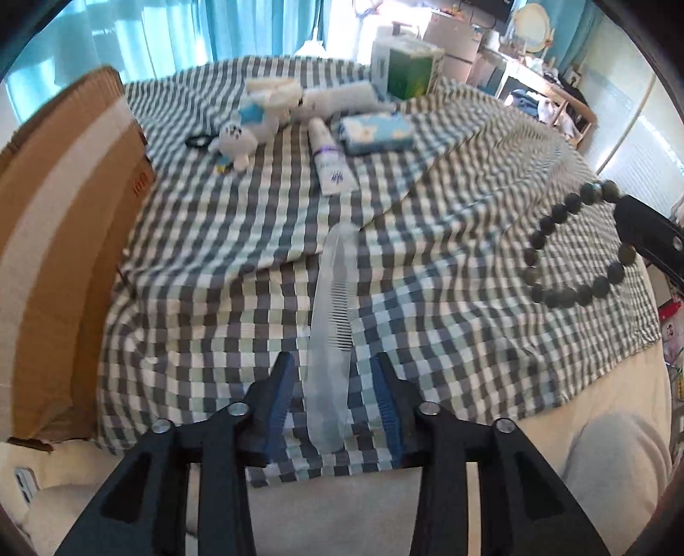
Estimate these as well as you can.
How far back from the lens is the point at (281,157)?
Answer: The point at (281,157) sits about 23.8 cm away.
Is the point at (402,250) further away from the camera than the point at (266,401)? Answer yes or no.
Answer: yes
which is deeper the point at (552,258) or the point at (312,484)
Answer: The point at (552,258), I'd say.
